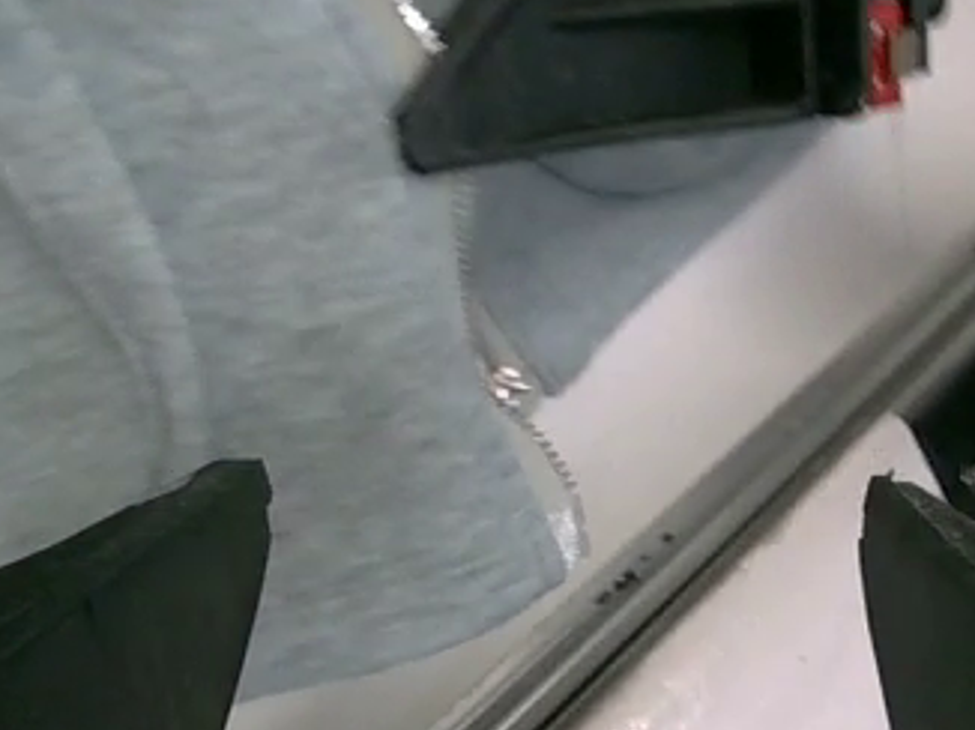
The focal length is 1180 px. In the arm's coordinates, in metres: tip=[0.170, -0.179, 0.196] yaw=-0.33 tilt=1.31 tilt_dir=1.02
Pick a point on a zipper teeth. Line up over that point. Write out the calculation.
Zipper teeth: pixel (408, 37)
Where the gripper would land: (103, 628)
Gap right in the picture ≈ -0.006 m, ignoring height (the point only appears right of the landing spot because of the viewpoint)
Gap up in the picture ≈ 0.088 m
Picture right, in the arm's axes = (cos(yaw), sin(yaw)) = (cos(-0.33), sin(-0.33)) = (0.946, -0.324)
Picture up, in the arm's axes = (-sin(yaw), cos(yaw)) = (0.324, 0.946)
Move = gap right × picture right + gap up × picture up = -0.006 × (0.946, -0.324) + 0.088 × (0.324, 0.946) = (0.023, 0.085) m
Target = tip + move = (0.170, -0.179) + (0.023, 0.085) = (0.193, -0.094) m
Distance to move = √(0.023² + 0.085²) = 0.088 m
Lined up already (within 0.02 m)? 0.088 ≥ 0.02, so no
